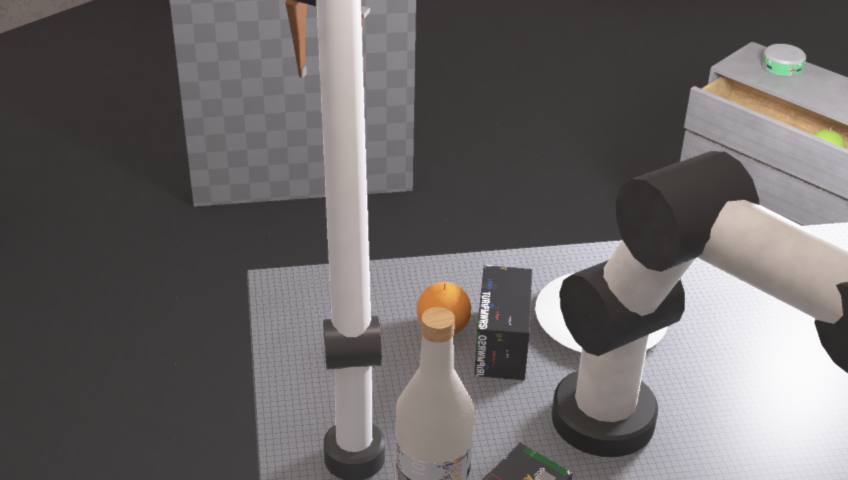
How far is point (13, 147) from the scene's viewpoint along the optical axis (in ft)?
10.346

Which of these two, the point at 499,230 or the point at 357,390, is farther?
the point at 499,230

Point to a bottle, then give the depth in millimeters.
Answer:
(434, 410), 1114 millimeters

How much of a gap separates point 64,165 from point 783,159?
5.930ft

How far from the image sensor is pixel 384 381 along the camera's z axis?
144.7 cm

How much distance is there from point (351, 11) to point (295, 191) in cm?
190.3

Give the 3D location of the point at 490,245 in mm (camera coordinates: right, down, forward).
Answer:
(160, 13, 2847)

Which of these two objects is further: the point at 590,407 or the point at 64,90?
the point at 64,90

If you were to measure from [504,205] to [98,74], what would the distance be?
1.320 meters

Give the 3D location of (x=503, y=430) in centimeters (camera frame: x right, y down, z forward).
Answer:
(9.3, 22.2, 138.5)

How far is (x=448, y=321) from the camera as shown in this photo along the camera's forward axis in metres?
1.078

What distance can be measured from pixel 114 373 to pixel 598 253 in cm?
122.4

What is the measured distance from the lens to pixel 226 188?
2.929 metres

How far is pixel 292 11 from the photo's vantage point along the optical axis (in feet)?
4.634

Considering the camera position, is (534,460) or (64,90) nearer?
(534,460)

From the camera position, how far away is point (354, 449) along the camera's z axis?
1304mm

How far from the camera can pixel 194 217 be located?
2915 mm

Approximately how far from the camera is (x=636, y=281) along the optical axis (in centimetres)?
120.0
